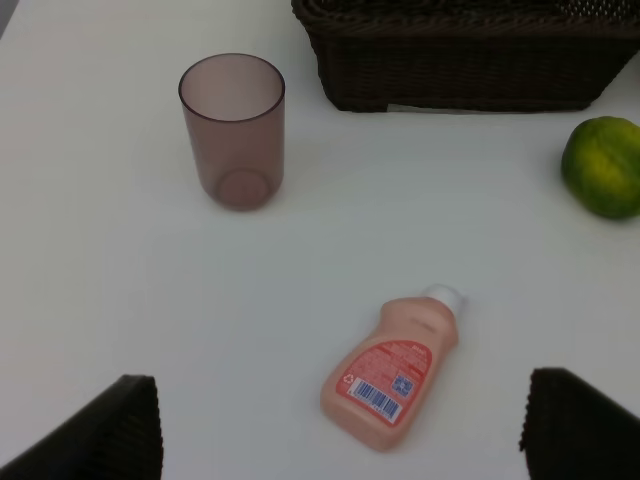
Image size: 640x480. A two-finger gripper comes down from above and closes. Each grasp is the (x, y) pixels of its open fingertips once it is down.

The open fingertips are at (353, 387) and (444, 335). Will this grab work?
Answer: No

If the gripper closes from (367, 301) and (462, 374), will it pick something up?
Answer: Yes

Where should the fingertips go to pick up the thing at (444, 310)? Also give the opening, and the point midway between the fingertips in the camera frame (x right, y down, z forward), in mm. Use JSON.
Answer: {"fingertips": [[353, 331], [450, 391]], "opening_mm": 72, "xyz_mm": [49, 75, 391]}

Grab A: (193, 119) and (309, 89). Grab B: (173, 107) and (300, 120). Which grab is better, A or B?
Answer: B

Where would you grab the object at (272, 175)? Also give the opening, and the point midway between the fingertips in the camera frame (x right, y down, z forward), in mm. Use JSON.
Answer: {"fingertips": [[169, 122], [300, 114]], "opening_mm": 90, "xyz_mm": [-62, -87, 422]}

